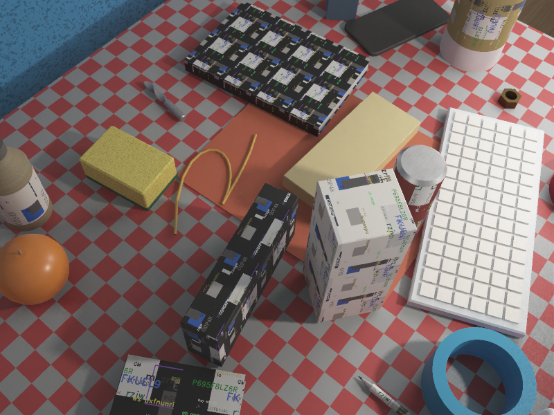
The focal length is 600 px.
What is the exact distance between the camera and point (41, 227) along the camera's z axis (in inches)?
28.28

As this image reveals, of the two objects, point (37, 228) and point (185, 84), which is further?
point (185, 84)

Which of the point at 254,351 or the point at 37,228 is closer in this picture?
the point at 254,351

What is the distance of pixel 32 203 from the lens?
68.3 centimetres

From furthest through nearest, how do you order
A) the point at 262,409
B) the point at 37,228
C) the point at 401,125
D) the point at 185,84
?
the point at 185,84 > the point at 401,125 > the point at 37,228 > the point at 262,409

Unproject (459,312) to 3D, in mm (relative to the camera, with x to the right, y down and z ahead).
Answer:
(202, 116, 664)

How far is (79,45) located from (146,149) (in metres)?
0.354

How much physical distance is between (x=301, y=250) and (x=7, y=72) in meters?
0.534

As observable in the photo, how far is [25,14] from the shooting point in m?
0.863

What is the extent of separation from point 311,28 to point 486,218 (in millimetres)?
397

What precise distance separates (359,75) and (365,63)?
19mm

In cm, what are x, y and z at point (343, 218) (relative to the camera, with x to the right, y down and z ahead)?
(5.8, 0.9, 52.0)

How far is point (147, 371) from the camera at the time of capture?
60.6 cm

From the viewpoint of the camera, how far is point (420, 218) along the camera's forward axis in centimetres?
66.9

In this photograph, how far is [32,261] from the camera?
2.029 feet

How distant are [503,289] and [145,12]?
76.3 centimetres

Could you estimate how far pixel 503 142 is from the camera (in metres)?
0.789

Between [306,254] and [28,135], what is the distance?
41.0 centimetres

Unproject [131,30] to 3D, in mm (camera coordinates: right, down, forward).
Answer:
(-219, -267, 899)

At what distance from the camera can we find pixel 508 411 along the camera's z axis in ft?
1.889

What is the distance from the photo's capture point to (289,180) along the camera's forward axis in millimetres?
736

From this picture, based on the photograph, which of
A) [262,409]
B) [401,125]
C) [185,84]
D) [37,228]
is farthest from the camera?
[185,84]

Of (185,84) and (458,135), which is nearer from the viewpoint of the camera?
(458,135)
